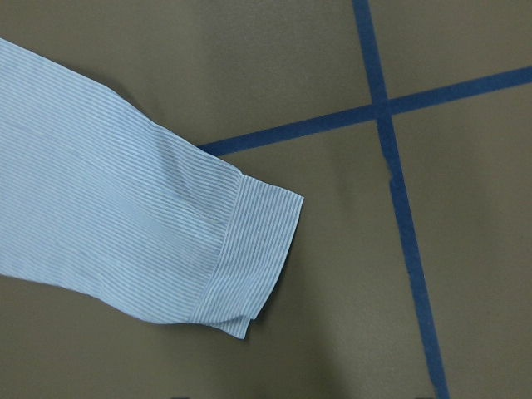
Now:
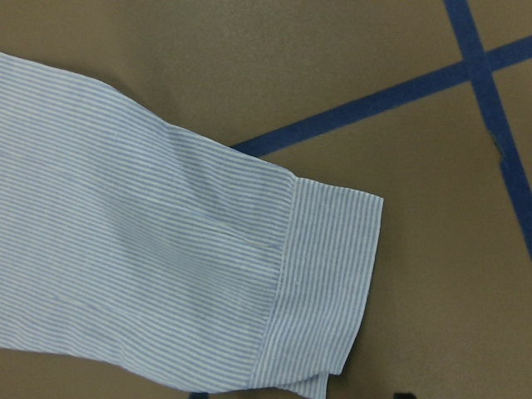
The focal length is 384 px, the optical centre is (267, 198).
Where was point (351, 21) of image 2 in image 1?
[295, 65]
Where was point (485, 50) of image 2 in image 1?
[389, 98]
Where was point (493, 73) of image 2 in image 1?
[392, 116]
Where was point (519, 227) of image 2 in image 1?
[398, 229]
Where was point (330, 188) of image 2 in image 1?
[266, 185]
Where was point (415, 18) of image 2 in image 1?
[341, 69]
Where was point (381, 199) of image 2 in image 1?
[302, 197]
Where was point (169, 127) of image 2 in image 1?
[155, 126]
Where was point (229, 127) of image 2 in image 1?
[198, 131]
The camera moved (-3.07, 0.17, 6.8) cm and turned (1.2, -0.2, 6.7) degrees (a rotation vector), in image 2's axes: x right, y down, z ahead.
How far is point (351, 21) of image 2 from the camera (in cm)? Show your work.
Match in image 1: (295, 65)
Lens distortion: small
Without the rotation = (295, 65) rotated by (-1.2, 0.2, -6.7) degrees = (281, 71)
Shift in x = 281 - 351 = -70 px
Pixels from centre = 281 - 267 = 14 px
Depth = (focal length · move right - pixels from centre · move ahead) / shift = (384 · (-3.07) - 14 · 6.8) / (-70) = (-1178.88 - 95.2) / (-70) = -1274.08 / (-70) = 18.2 cm
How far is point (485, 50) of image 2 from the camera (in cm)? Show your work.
Match in image 1: (389, 98)
Lens distortion: small
Without the rotation = (389, 98) rotated by (-1.2, 0.2, -6.7) degrees = (378, 93)
Shift in x = 378 - 485 = -107 px
Pixels from centre = 378 - 267 = 111 px
Depth = (focal length · move right - pixels from centre · move ahead) / shift = (384 · (-3.07) - 111 · 6.8) / (-107) = (-1178.88 - 754.8) / (-107) = -1933.68 / (-107) = 18.1 cm
